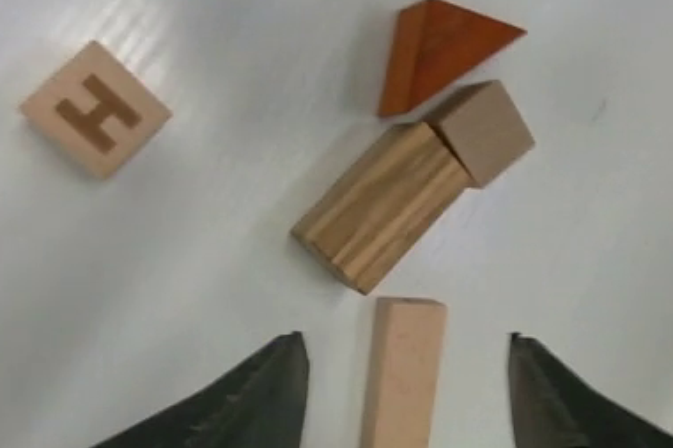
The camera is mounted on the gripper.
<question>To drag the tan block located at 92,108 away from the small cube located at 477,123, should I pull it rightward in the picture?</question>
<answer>no</answer>
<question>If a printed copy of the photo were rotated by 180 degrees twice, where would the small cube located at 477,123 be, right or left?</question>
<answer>right</answer>
